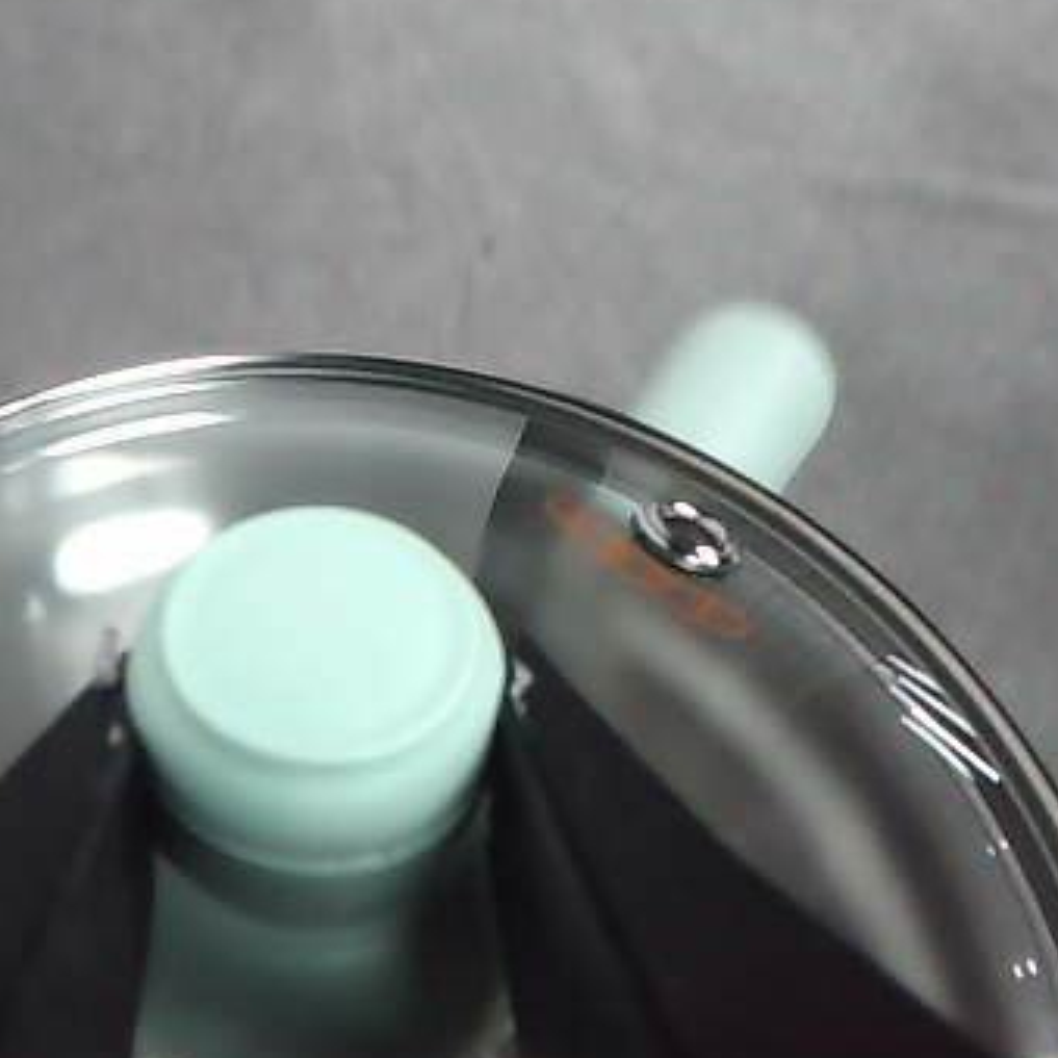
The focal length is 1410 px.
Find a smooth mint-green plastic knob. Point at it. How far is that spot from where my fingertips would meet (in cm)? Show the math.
Where the fingertips would meet: at (331, 694), depth ≈ 12.3 cm
Smooth mint-green plastic knob: at (313, 663), depth ≈ 11.0 cm
Ahead = object depth − fingertip depth = 11.0 − 12.3 = -1.3 cm
Right of the fingertips ≈ -0.1 cm
Down from the fingertips ≈ -0.5 cm
Total distance = √(ahead² + right² + down²) = √((-1.3)² + (-0.1)² + (-0.5)²) = 1.4 cm
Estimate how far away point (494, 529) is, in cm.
18.9
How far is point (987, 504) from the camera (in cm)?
39.8
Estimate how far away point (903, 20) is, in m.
0.59
